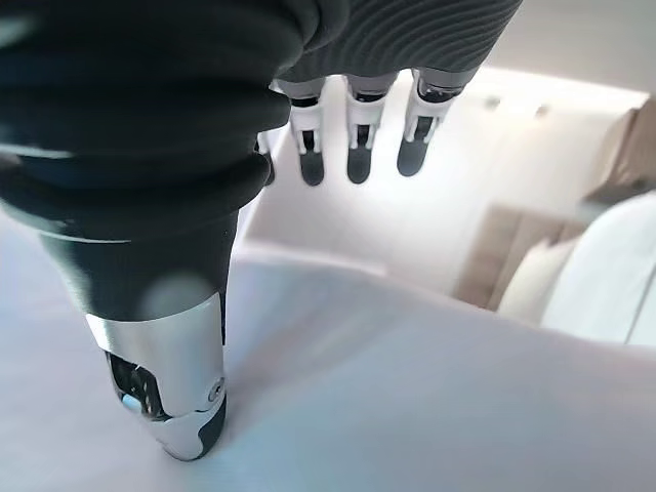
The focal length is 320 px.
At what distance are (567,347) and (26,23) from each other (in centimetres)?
17.6

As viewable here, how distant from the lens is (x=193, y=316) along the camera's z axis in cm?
6.6

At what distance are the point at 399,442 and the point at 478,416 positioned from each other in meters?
0.03

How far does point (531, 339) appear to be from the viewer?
0.13m

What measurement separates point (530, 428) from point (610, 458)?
0.02 meters

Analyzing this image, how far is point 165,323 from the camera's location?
6.3cm

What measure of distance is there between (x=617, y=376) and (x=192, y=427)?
0.15 meters

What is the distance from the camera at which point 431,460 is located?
103 millimetres

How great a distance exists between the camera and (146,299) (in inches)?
2.29

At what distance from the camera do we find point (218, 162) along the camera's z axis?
54 millimetres

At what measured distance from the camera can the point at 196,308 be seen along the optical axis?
6.6cm

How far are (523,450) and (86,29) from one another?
0.14m

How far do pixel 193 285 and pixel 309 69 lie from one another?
0.214ft

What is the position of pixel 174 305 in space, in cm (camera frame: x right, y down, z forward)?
(-2.6, 0.8, 6.2)

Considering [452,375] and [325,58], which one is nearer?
[325,58]

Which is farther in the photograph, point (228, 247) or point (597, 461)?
point (597, 461)

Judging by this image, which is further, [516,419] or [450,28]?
[516,419]

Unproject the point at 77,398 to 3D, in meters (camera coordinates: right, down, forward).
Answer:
(-0.090, 0.052, 0.124)

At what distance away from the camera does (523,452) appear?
4.05 inches

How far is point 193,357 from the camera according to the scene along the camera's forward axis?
0.241 feet

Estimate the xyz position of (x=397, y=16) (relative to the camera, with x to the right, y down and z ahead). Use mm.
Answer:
(17, -50, 66)
